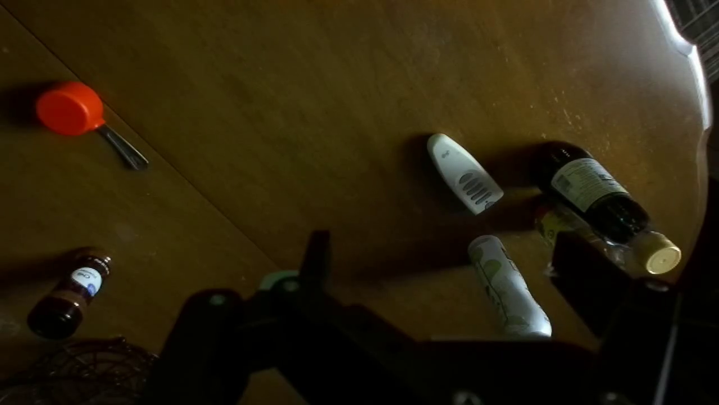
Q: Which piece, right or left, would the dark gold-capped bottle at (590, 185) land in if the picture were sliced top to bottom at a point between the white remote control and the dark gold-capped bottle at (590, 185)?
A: right
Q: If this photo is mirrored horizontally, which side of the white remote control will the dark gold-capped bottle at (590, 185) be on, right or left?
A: left
